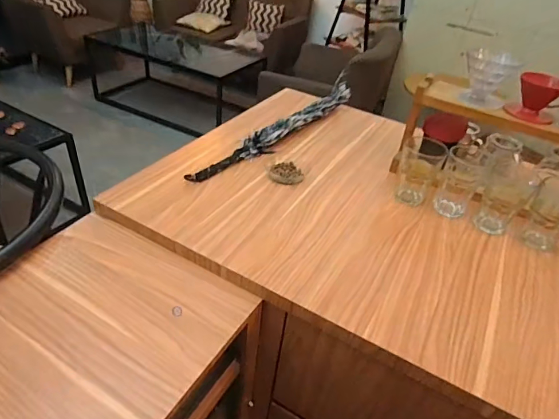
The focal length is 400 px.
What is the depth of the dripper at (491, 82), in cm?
86.1
